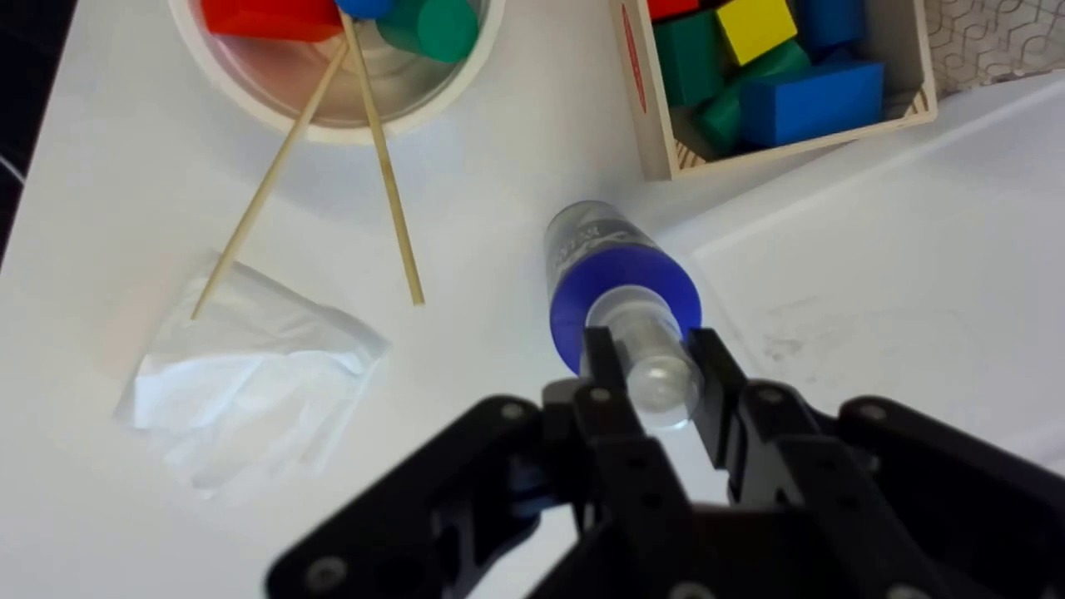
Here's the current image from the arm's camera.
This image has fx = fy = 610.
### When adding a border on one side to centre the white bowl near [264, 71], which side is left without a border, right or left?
Right.

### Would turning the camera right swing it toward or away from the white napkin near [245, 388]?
Away from.

